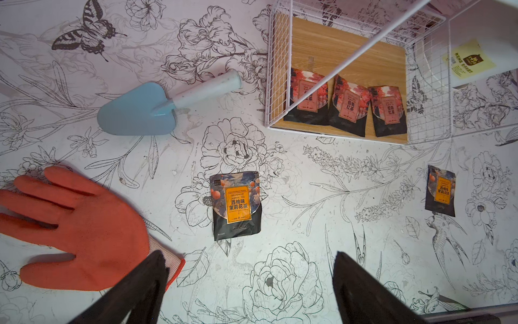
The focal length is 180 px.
Prompt: Which way should the gripper move sideways to back away from the orange glove at (78, 230), right or left, from the camera's view?
Response: right

Prompt: If you stood in front of the camera facing into its lens, which hand would be on the side of the whole blue trowel at (140, 111): right or left?
Response: right

